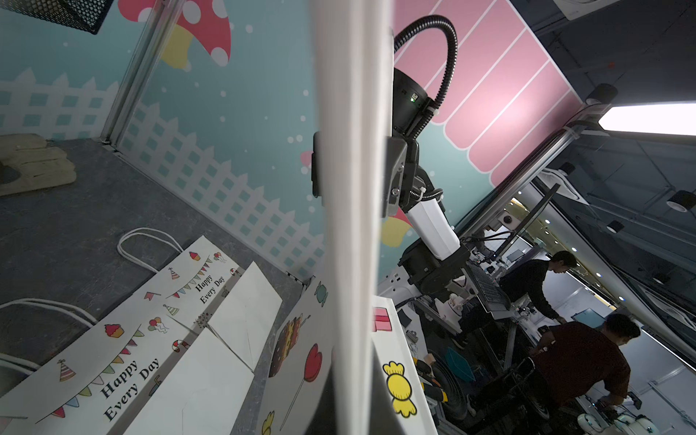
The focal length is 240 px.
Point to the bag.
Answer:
(307, 378)

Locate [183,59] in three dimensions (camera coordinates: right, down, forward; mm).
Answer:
(-448, -405, 660)

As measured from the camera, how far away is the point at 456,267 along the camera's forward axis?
0.49 meters

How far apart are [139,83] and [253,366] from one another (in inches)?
29.80

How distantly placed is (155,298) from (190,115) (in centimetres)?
49.3

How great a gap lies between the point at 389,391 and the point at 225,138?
2.656 ft

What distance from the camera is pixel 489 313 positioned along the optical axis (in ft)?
2.28

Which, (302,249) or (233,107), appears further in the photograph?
(302,249)

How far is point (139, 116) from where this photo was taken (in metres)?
0.72

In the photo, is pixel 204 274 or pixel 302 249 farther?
pixel 302 249

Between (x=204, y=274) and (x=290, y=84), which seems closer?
(x=204, y=274)

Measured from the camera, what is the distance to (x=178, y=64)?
0.67m

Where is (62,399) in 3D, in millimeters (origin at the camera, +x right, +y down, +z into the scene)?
(-371, 221, 328)

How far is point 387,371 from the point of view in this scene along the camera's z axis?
0.07m

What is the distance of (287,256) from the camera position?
2.842 feet

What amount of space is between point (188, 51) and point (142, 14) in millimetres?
104

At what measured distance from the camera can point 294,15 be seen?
615mm

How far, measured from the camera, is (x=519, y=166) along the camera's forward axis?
72.6 cm
